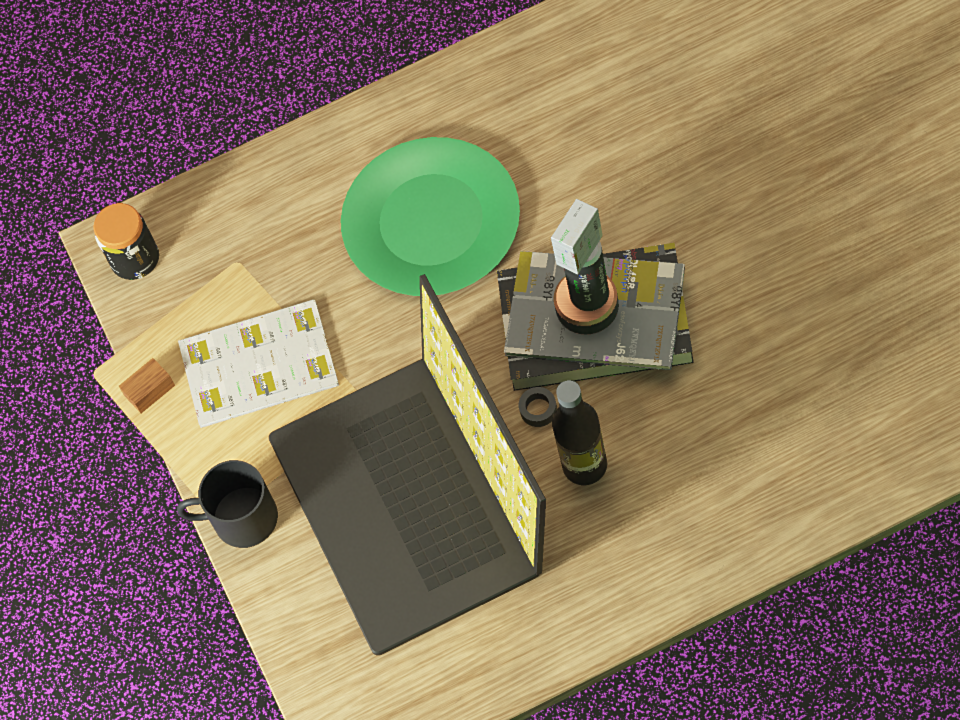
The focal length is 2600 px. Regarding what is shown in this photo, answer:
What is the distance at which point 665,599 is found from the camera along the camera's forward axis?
334.5 cm

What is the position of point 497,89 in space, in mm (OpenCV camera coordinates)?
(25, -385, 3706)

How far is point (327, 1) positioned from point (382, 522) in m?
1.721

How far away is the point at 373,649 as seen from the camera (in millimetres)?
3352

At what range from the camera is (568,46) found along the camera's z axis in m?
3.722

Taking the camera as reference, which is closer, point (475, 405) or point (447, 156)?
point (475, 405)

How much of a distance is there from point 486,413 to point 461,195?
470 mm

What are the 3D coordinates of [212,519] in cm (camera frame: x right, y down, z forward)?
(-34.7, 20.7, 337.7)

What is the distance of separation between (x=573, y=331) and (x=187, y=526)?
1.221 m

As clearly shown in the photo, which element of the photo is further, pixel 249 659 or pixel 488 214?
pixel 249 659

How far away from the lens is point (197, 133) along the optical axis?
480.3cm

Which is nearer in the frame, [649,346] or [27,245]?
[649,346]

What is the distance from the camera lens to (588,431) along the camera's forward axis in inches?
129.78

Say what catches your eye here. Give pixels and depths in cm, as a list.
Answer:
- mug (234, 504): 347.3 cm
- box (577, 236): 325.8 cm

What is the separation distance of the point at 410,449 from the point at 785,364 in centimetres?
51.2

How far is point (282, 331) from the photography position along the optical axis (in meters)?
3.570

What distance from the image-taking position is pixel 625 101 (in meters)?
3.671

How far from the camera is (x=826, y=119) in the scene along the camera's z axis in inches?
142.47
